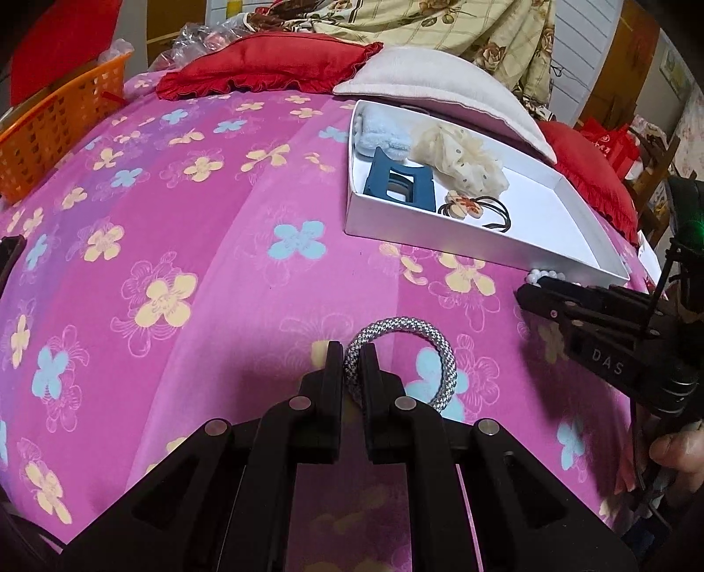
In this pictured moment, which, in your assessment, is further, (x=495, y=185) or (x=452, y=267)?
(x=495, y=185)

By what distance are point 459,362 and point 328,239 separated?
0.355 ft

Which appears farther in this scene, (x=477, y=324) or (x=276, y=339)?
(x=477, y=324)

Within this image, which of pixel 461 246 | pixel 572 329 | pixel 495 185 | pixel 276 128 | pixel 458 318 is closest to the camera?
pixel 572 329

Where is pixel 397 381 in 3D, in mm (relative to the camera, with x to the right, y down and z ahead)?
(18, 34, 94)

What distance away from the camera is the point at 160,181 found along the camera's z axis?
0.595ft

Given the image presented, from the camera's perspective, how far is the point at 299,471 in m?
0.096

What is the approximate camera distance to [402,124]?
283 millimetres

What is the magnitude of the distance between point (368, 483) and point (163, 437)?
0.095 meters

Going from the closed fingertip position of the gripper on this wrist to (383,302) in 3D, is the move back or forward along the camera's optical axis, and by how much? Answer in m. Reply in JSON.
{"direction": "forward", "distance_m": 0.021}

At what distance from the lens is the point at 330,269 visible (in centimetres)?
15.8

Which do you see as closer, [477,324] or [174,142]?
[477,324]

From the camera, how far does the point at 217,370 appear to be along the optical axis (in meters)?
0.114

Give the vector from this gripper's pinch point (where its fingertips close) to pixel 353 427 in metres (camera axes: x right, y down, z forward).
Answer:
(0.003, 0.028, -0.019)

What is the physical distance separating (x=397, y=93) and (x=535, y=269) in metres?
0.330

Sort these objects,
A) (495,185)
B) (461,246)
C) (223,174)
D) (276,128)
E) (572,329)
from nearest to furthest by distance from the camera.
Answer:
(572,329) → (461,246) → (223,174) → (495,185) → (276,128)

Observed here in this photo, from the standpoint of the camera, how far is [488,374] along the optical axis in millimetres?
135

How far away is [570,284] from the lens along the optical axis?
0.149m

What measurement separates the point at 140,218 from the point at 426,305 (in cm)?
21.1

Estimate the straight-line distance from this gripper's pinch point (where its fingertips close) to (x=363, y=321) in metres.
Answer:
0.023

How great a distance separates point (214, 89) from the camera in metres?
0.311

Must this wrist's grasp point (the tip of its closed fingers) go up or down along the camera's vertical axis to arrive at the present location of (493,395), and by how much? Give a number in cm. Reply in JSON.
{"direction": "down", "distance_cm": 2.6}

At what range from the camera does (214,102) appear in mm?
294

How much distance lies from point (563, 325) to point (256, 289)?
0.176 metres

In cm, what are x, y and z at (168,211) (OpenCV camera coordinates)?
(-13.3, -5.7, 16.3)

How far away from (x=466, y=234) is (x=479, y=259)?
3.3 cm

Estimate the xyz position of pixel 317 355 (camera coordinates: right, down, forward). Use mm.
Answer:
(-15, 33, 128)
